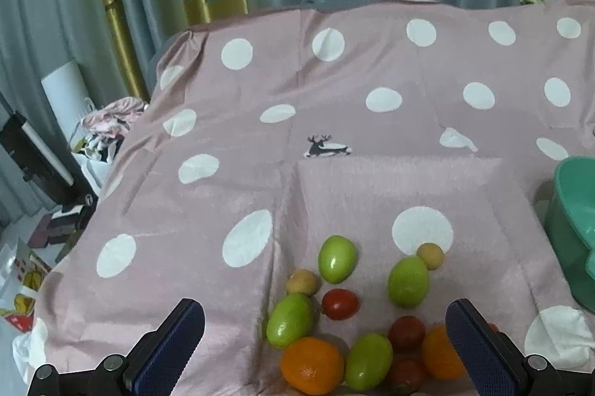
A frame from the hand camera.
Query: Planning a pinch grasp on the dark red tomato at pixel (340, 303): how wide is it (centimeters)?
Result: ~3 cm
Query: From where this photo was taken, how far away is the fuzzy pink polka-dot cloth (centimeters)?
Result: ~46 cm
